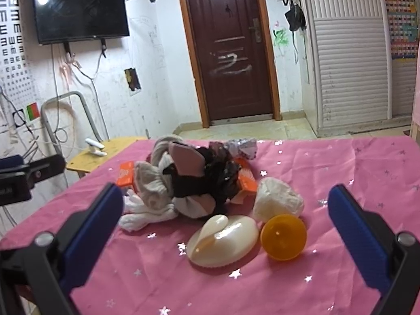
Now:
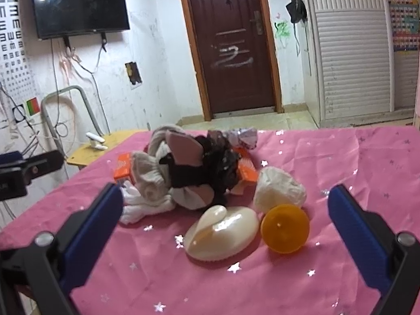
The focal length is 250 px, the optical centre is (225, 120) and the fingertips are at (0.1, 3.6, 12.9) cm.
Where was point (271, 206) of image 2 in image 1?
[270, 216]
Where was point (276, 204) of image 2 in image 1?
[275, 214]
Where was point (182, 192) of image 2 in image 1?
[184, 201]
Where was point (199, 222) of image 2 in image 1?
[202, 231]
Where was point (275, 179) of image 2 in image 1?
[274, 189]
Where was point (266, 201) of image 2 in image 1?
[266, 211]
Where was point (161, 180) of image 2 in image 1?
[164, 189]
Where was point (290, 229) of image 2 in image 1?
[288, 238]
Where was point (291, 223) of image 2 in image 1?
[289, 232]
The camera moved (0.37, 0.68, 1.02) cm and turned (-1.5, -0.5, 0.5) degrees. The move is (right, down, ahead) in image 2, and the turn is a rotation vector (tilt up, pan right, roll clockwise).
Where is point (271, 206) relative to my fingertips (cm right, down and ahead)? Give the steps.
In image 1: (270, 216)
Lens distortion: small
With the camera's turn undone = (270, 216) rotated by (1.5, 0.5, -0.5) degrees = (273, 208)
Shift in x = 273 - 271 = 2 px, too small to triangulate
Depth by eye: about 22.3 cm
Right of the camera: about 4.4 cm
Down from the camera: about 8.2 cm
Offset = (right, down, depth) - fingertips = (4.4, 8.2, 22.3) - (0.1, 3.6, 12.9) = (4.3, 4.6, 9.4) cm
Would the fingertips close on that exact spot? no
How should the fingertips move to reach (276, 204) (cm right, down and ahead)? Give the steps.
In image 1: (275, 214)
Lens distortion: small
With the camera's turn undone = (275, 214) rotated by (1.5, 0.5, -0.5) degrees = (278, 206)
Shift in x = 278 - 276 = 2 px, too small to triangulate
Depth by eye: about 22.2 cm
Right of the camera: about 4.9 cm
Down from the camera: about 7.9 cm
Offset = (right, down, depth) - fingertips = (4.9, 7.9, 22.2) - (0.1, 3.6, 12.9) = (4.8, 4.3, 9.3) cm
Would the fingertips close on that exact spot? no
